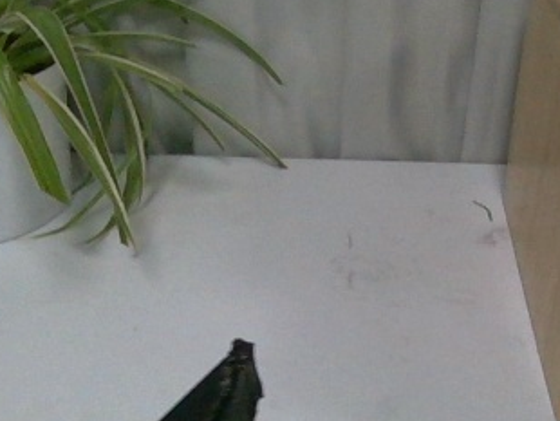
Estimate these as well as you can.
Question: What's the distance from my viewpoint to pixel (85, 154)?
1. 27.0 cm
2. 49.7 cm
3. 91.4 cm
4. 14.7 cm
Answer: 2

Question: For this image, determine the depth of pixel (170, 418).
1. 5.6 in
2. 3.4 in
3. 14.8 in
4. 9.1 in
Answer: 2

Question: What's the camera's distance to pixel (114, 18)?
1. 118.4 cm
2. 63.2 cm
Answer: 2

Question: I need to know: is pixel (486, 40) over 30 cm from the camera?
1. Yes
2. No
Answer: 1

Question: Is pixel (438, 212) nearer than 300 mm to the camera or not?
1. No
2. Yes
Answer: 1

